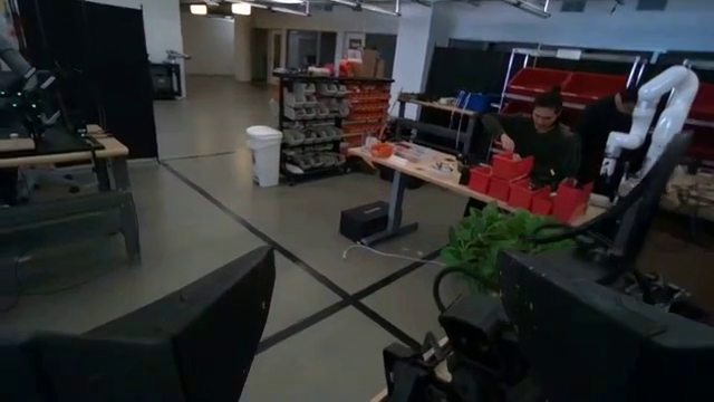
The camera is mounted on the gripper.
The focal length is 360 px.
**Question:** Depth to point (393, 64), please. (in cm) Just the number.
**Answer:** 573.5

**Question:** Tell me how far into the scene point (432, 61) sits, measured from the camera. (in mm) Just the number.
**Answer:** 5752

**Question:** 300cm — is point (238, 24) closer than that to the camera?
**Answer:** no

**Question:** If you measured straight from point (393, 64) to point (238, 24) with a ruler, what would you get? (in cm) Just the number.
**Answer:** 246.9

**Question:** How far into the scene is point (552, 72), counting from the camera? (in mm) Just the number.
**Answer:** 4419

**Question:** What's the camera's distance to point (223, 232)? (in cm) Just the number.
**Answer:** 305.3

